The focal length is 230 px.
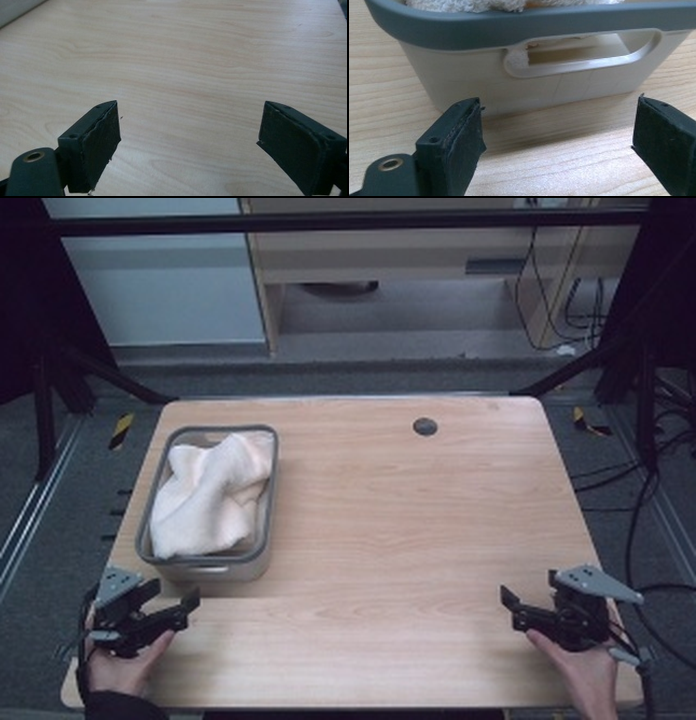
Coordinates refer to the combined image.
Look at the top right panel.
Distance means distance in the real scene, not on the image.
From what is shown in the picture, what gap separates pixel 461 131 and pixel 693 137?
0.236 ft

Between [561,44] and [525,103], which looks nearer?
[525,103]

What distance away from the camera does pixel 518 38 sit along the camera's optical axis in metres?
0.099

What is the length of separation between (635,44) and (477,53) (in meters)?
0.161

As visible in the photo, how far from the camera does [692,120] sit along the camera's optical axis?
0.076m

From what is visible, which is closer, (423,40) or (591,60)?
(423,40)

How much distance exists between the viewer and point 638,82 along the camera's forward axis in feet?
0.571

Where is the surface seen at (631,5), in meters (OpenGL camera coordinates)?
(0.049, 0.042, -0.103)

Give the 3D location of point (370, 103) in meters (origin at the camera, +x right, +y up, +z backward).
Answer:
(-0.104, -0.004, -0.165)

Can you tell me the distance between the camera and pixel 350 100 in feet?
0.541

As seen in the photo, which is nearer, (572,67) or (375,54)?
(572,67)

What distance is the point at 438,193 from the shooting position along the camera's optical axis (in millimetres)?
69

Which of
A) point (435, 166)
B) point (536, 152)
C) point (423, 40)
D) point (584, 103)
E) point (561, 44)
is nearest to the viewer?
point (435, 166)

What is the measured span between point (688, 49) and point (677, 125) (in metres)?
0.210

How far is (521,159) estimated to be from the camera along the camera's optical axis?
152 mm

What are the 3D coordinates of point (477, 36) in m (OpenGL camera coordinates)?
(-0.017, 0.024, -0.093)

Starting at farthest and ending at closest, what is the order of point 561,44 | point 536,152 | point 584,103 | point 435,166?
point 561,44
point 584,103
point 536,152
point 435,166

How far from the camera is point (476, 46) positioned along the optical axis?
96 mm

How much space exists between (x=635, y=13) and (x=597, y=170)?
0.099m

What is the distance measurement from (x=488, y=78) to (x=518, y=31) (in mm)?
36

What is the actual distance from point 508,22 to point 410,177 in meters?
0.062

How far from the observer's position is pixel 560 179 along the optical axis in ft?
0.480

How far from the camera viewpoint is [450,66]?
11.0 cm
